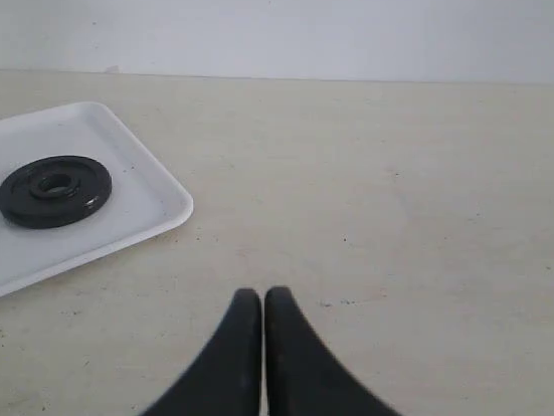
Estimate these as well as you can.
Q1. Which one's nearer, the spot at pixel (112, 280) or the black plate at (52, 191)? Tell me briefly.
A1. Going with the spot at pixel (112, 280).

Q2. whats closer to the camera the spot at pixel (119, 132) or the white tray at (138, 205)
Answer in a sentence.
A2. Pretty sure it's the white tray at (138, 205).

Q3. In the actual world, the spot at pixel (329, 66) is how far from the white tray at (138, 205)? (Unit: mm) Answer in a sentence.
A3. I'd say 355 mm.

